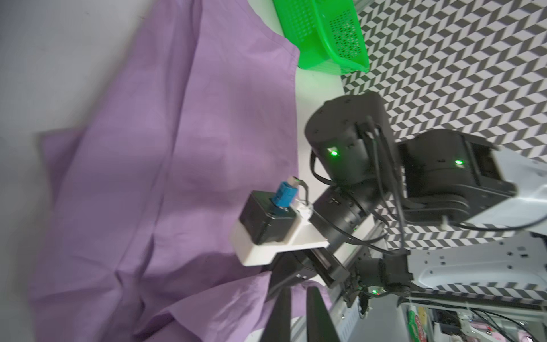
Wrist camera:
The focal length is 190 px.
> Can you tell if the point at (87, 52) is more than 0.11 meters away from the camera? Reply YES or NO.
YES
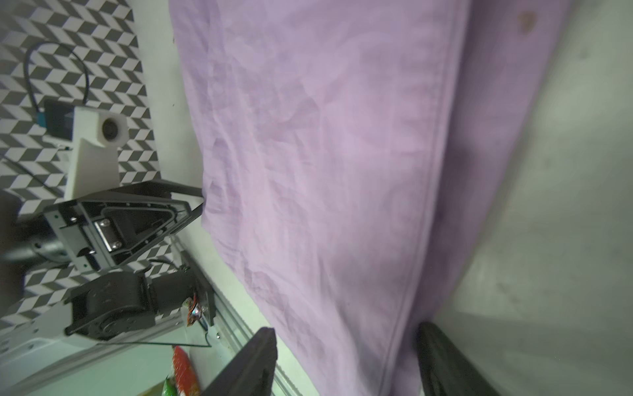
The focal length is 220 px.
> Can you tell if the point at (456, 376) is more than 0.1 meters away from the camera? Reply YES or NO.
NO
